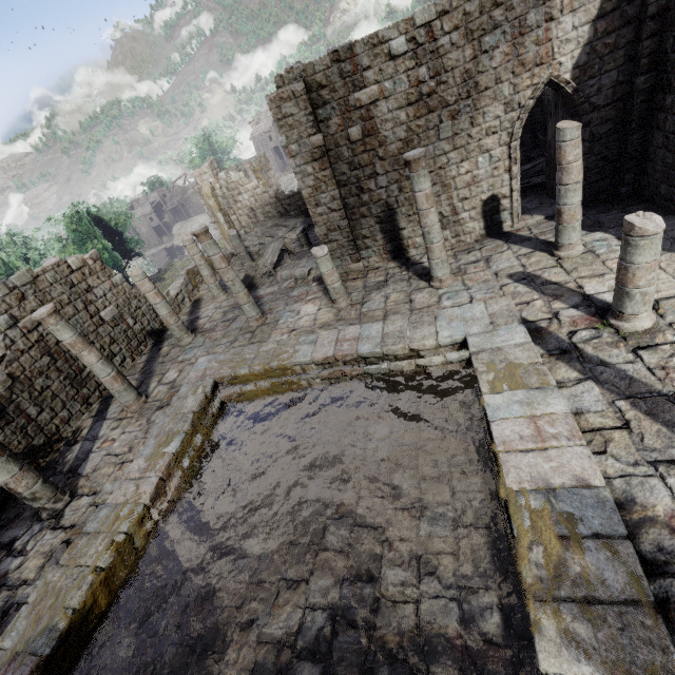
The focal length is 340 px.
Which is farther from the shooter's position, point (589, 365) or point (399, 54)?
point (399, 54)

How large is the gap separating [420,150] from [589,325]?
5708mm

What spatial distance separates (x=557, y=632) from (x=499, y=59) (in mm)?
12640

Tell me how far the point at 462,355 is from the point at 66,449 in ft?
40.8

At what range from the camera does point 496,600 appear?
4480 millimetres

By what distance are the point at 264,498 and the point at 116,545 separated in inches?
121

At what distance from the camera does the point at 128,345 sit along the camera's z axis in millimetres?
14359

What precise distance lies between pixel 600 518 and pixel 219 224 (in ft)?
78.4

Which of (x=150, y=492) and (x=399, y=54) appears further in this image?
(x=399, y=54)

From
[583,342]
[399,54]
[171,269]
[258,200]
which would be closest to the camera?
[583,342]

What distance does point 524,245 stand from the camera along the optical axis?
10844 mm

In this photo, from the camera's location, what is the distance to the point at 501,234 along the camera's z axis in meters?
12.1

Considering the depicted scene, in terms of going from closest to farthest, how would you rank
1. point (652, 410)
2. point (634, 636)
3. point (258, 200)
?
1. point (634, 636)
2. point (652, 410)
3. point (258, 200)

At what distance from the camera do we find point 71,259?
501 inches

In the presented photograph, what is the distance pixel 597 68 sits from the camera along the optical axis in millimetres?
9250

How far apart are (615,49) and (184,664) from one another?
16.4 m

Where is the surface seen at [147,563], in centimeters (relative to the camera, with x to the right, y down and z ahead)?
(-392, 465, 694)

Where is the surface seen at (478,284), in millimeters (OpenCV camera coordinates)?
(4191, -1586, 10047)

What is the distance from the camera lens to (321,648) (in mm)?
4719

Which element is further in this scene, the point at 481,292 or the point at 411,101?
the point at 411,101

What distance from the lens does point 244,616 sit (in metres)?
5.40

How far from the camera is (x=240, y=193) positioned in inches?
887

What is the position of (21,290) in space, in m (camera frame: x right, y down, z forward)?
(-10.46, -1.55, 11.18)
